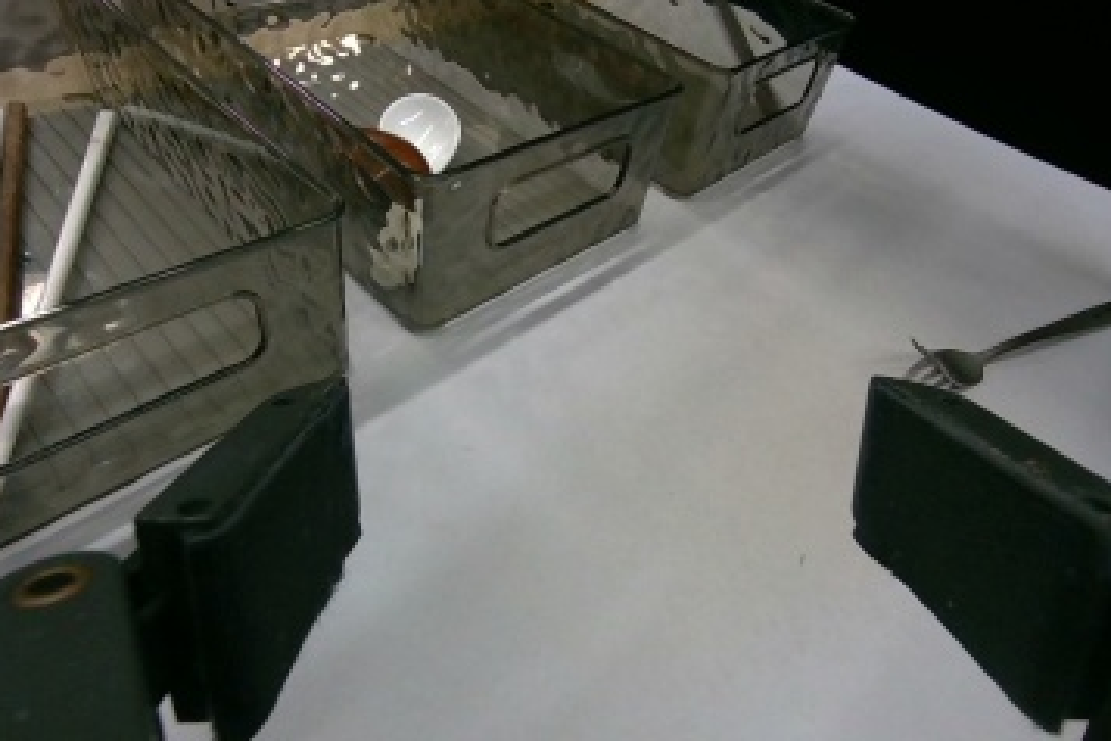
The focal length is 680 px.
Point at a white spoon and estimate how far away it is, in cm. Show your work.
Location: (418, 116)
Edges: (395, 101), (455, 151)
Apparent size = √((455 - 395)² + (151 - 101)²) = 78 px
Physical size ≈ 4.3 cm
Depth = focal length · physical size / apparent size = 680 · 4.3 / 78 = 37.5 cm
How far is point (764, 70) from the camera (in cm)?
35.4
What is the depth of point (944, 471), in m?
0.081
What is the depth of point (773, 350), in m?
0.312
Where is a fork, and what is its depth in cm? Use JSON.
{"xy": [950, 365], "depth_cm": 31.9}
